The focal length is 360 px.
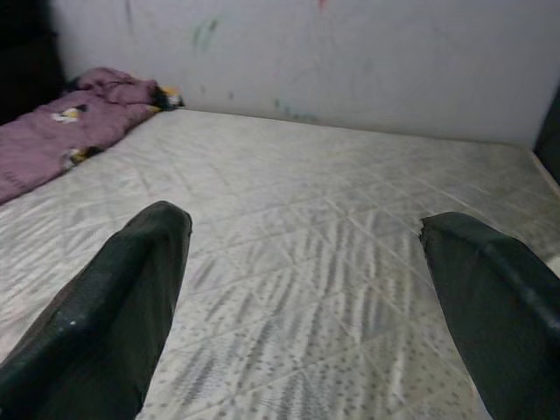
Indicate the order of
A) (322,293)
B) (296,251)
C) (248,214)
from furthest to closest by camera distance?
(248,214) > (296,251) > (322,293)

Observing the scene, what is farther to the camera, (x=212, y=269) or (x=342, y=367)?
(x=212, y=269)

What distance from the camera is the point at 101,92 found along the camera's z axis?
1.366m

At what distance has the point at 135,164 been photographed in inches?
39.18

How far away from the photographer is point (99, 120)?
118.9cm

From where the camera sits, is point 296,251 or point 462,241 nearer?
point 462,241

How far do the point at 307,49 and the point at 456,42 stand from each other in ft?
1.448

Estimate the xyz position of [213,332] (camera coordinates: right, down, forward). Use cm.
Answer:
(-10.1, 18.8, 52.7)

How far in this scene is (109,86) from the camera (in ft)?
4.501

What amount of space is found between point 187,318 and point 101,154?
0.716 metres

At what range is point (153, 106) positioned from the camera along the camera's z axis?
4.342 ft

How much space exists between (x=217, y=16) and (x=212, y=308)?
103.5cm

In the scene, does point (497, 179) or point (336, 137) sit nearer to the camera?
point (497, 179)

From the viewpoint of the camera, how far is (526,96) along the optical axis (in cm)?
101.0

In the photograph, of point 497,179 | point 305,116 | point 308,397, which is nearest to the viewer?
point 308,397

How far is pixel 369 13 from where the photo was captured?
1045mm

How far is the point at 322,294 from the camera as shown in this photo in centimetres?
59.1

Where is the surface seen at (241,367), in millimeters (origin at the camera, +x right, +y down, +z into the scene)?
(-53, 220, 479)

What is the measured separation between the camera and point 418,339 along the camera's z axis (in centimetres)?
51.9

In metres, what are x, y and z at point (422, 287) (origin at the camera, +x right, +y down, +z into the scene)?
(0.242, 0.140, 0.606)

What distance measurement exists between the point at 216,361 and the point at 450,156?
87.0 centimetres

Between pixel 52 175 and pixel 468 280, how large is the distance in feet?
3.509

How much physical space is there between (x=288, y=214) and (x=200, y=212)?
196 millimetres
